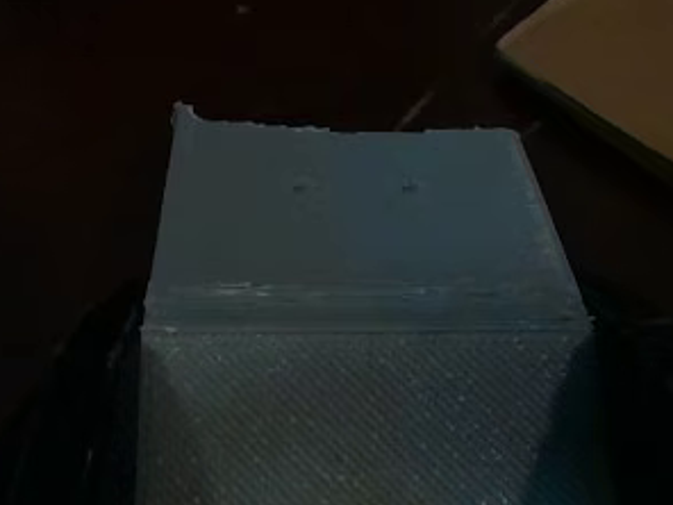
closer one? the spot at x=469, y=30 / the spot at x=633, y=310 Answer: spot at x=633, y=310
closer one? the spot at x=380, y=390 / the spot at x=628, y=160 Answer: spot at x=380, y=390
closer one? the spot at x=526, y=185 / the spot at x=635, y=3 Answer: spot at x=526, y=185
What's the depth to the spot at x=410, y=64 in centimetres? Round it. Answer: 15
